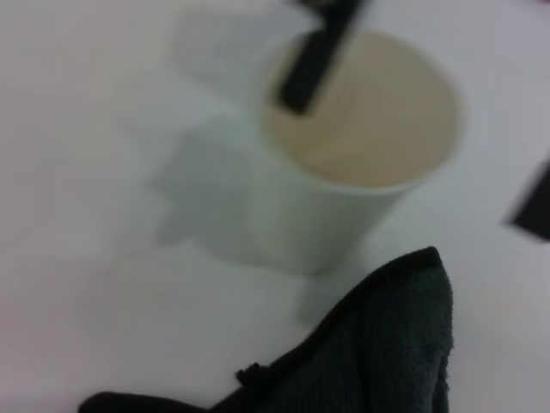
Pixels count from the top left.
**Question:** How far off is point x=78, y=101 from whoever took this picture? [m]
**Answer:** I'd say 0.253 meters.

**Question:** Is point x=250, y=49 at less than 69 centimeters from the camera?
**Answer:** Yes.

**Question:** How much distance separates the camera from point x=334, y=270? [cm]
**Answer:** Its depth is about 23.3 centimeters.

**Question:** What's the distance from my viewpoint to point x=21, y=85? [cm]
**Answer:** Its depth is about 25.3 centimeters.

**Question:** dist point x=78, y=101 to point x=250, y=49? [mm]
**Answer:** Best guess: 96 millimeters.

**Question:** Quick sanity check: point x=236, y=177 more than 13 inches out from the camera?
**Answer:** No.

